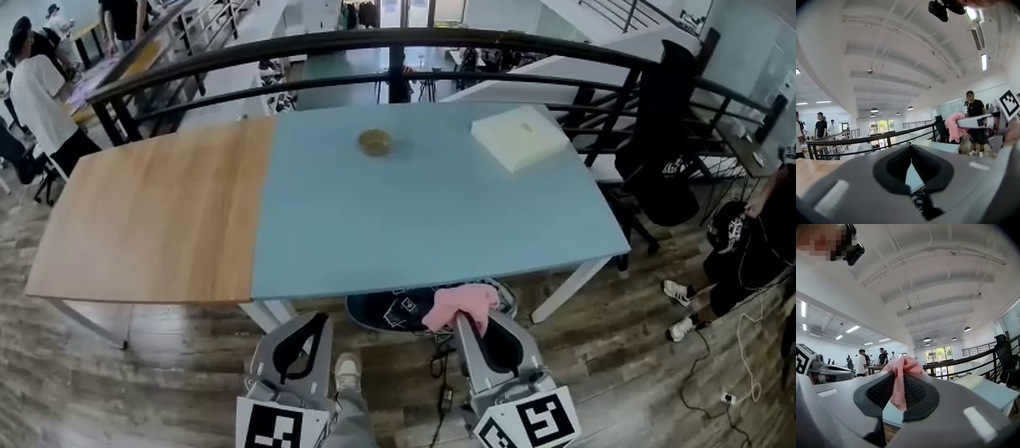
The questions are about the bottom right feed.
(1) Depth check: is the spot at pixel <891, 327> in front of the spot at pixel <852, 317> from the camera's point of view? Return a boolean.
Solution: False
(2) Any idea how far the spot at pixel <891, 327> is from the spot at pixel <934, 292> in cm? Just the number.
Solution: 283
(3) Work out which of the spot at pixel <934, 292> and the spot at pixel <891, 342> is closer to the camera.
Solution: spot at pixel <934, 292>
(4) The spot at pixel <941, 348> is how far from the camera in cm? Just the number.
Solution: 720
